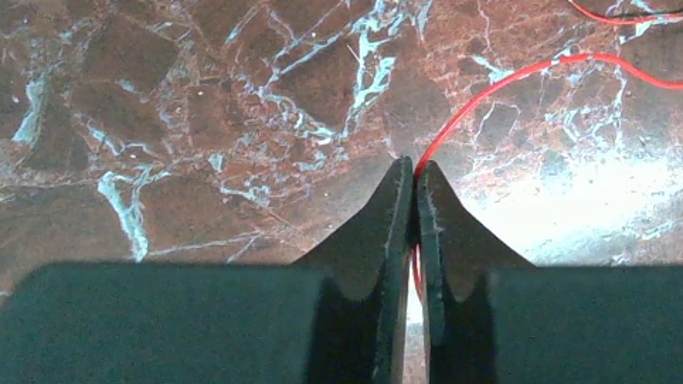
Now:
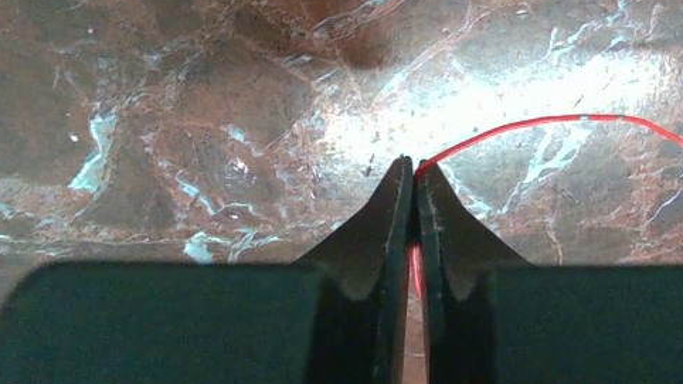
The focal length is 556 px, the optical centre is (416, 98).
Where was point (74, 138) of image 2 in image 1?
[16, 100]
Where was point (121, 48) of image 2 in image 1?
[45, 30]
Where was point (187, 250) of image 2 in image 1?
[100, 188]
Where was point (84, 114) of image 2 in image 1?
[22, 80]
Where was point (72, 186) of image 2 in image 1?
[15, 139]
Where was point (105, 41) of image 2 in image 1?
[35, 27]
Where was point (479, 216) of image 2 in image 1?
[326, 140]
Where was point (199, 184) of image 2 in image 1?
[104, 130]
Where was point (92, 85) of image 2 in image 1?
[27, 59]
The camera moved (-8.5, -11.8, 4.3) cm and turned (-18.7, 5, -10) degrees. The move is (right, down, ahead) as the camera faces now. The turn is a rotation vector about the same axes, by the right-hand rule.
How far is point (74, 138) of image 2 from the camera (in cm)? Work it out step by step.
Match in image 1: (16, 100)
Lens distortion: small
Without the rotation = (16, 100) rotated by (18.7, -5, 10) degrees = (-76, -182)
Shift in y = -182 - 138 = -320 px
Pixels from centre = -182 - 98 = -280 px
Depth = (focal length · move down - pixels from centre · move ahead) / shift = (556 · (-11.8) - (-280) · 4.3) / (-320) = (-6560.8 - (-1204)) / (-320) = -5356.8 / (-320) = 16.7 cm
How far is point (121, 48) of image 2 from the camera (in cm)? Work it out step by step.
Match in image 1: (45, 30)
Lens distortion: small
Without the rotation = (45, 30) rotated by (18.7, -5, 10) degrees = (-46, -267)
Shift in y = -267 - 48 = -315 px
Pixels from centre = -267 - 98 = -365 px
Depth = (focal length · move down - pixels from centre · move ahead) / shift = (556 · (-11.8) - (-365) · 4.3) / (-315) = (-6560.8 - (-1569.5)) / (-315) = -4991.3 / (-315) = 15.8 cm
